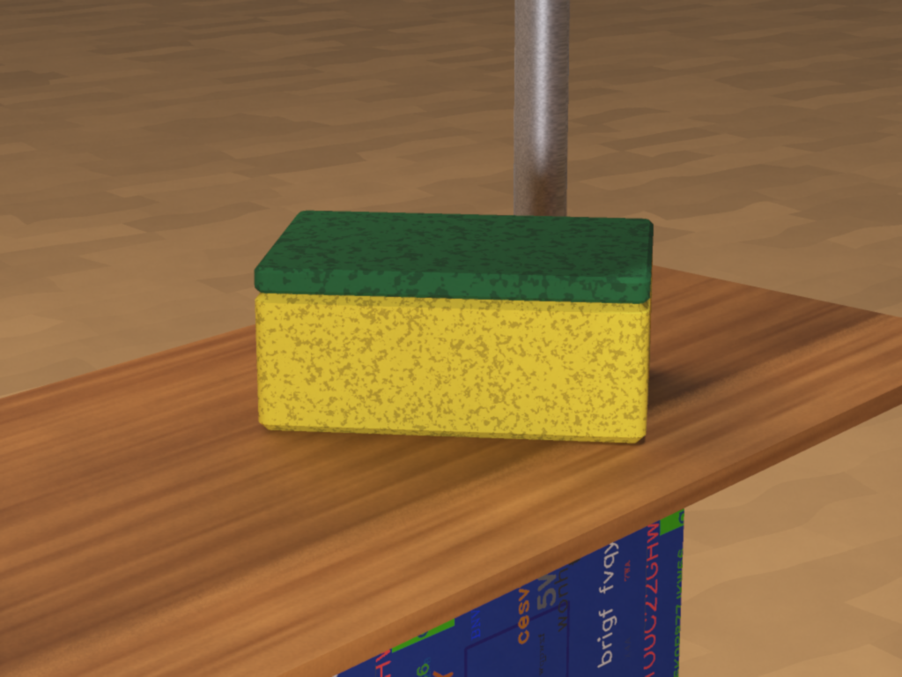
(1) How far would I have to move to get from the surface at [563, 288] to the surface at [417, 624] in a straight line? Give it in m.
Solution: About 0.1 metres
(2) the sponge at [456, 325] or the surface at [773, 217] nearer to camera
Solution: The sponge at [456, 325]
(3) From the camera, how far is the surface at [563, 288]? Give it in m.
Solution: About 0.4 metres
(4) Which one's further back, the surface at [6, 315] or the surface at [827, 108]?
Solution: The surface at [827, 108]
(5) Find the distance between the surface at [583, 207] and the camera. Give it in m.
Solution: About 1.8 metres
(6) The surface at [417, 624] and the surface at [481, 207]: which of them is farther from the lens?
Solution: The surface at [481, 207]
